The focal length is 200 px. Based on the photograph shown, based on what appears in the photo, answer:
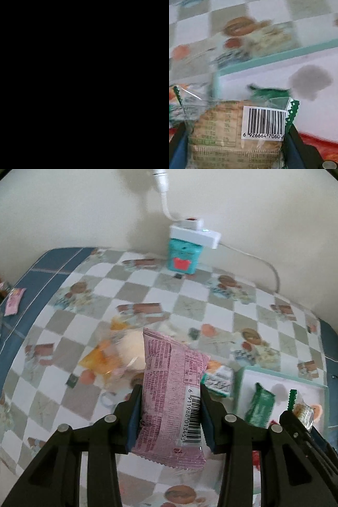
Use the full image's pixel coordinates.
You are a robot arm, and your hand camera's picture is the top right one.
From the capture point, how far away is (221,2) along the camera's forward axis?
0.330 meters

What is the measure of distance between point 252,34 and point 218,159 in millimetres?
220

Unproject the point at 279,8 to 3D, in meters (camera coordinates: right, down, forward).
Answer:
(0.044, -0.119, 0.298)

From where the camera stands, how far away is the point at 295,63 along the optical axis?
25.1 centimetres

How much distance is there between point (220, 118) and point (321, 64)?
181mm

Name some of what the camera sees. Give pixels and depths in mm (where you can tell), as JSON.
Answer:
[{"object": "clear-wrapped round cracker pack", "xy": [234, 144]}, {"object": "green packet", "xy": [270, 94]}, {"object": "red packet", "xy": [328, 149], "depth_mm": 174}]

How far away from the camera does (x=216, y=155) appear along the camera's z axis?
100mm

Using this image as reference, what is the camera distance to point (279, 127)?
10.6cm

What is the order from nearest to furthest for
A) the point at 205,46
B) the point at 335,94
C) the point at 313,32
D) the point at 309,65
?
the point at 335,94 < the point at 309,65 < the point at 313,32 < the point at 205,46

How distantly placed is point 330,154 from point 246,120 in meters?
0.111

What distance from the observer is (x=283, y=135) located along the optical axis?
0.346ft

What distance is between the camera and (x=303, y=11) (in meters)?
0.287

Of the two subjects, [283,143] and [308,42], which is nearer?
[283,143]

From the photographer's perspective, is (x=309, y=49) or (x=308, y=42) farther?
(x=308, y=42)

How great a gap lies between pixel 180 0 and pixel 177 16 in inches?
1.90

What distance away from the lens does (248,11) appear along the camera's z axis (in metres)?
0.309

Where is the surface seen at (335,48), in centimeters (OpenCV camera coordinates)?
(10.6, -4.5, 23.8)

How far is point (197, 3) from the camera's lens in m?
0.342
